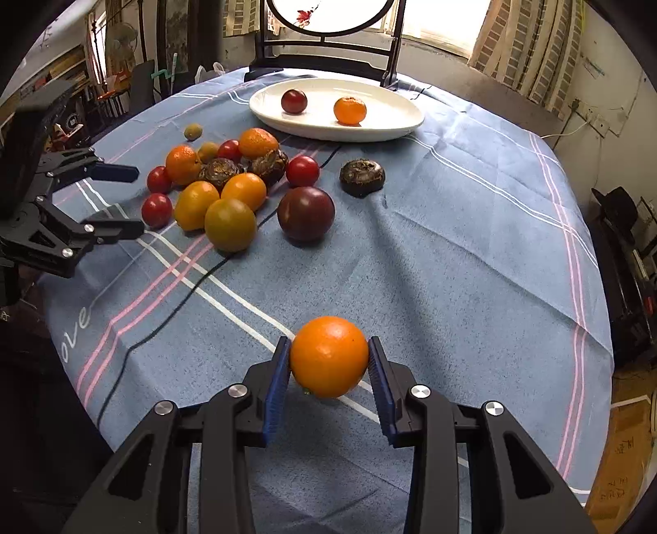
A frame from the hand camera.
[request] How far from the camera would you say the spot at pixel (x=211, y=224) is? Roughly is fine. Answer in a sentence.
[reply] The spot at pixel (x=211, y=224) has a depth from the camera of 158 mm.
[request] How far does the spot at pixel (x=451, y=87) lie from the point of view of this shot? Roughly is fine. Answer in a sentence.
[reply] Looking through the camera, the spot at pixel (x=451, y=87) is about 793 mm away.
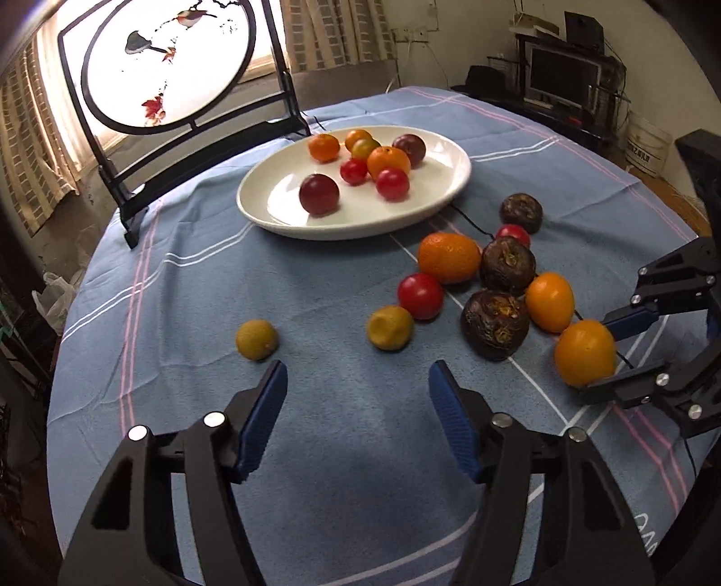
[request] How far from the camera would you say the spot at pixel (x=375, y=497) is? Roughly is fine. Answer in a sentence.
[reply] The spot at pixel (x=375, y=497) has a depth from the camera of 110 mm.
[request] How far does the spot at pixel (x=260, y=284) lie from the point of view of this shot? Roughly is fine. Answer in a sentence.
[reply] Looking through the camera, the spot at pixel (x=260, y=284) is about 216 mm away.
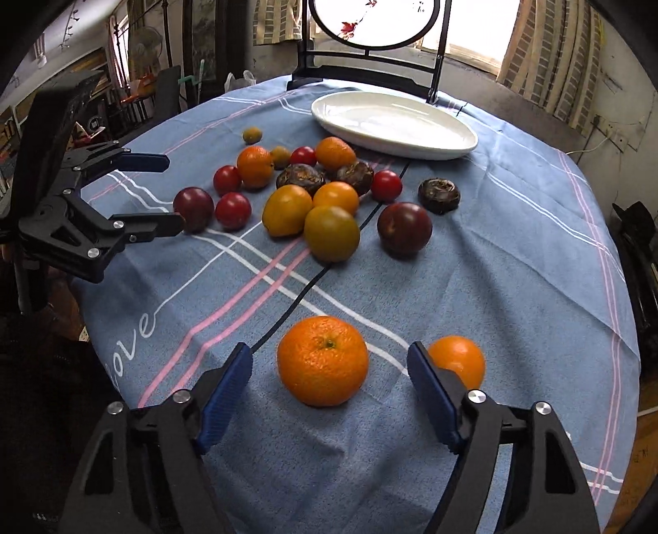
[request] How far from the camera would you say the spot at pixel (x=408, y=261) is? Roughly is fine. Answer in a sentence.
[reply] The spot at pixel (x=408, y=261) has a depth from the camera of 186 mm.
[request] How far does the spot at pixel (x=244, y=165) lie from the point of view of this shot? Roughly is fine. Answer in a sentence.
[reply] Looking through the camera, the spot at pixel (x=244, y=165) is about 211 mm away.
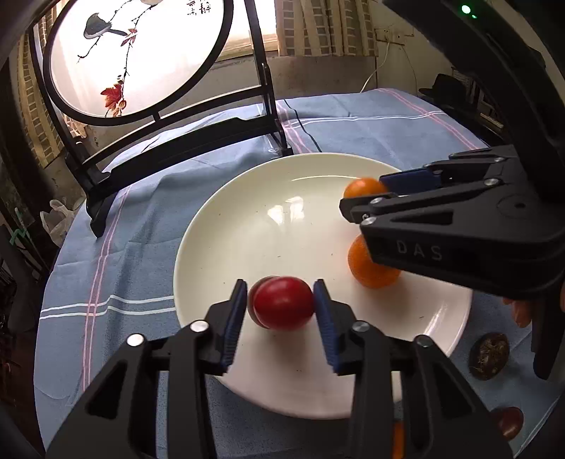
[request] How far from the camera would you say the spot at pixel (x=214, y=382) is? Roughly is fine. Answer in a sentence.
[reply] The spot at pixel (x=214, y=382) has a depth from the camera of 131 mm.
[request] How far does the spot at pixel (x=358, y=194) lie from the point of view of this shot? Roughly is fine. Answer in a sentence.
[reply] Looking through the camera, the spot at pixel (x=358, y=194) is about 153 mm away.
